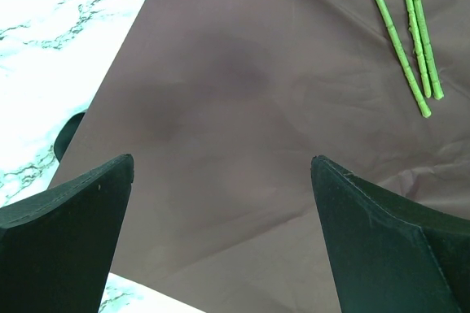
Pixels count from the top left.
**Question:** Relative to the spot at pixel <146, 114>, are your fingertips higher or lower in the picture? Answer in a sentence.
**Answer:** In the picture, the fingertips appear lower than the spot at pixel <146, 114>.

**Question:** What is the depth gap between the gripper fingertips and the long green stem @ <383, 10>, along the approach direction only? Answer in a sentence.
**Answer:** The forward distance from the fingertips along the tool axis to the long green stem @ <383, 10> is 15 cm.

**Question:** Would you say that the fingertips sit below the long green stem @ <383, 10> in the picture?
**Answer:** Yes.

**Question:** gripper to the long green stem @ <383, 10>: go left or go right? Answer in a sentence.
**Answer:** To grasp the long green stem @ <383, 10>, the jaws have to slide right.

